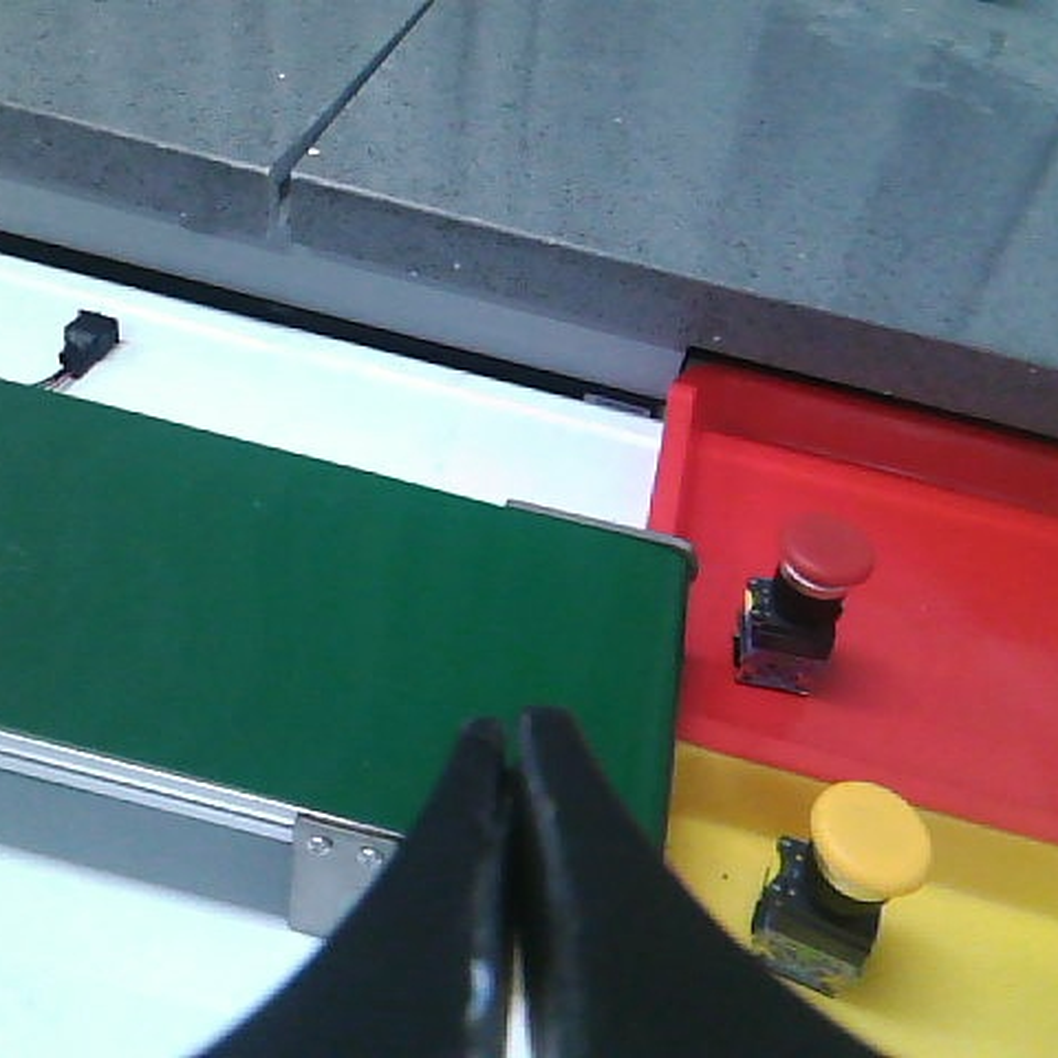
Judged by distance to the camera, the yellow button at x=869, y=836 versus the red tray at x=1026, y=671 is closer.
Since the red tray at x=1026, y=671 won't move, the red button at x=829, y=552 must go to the right in the image to meet it.
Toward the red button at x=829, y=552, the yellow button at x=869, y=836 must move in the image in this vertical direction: up.
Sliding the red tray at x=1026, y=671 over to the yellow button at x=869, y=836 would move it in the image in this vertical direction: down.
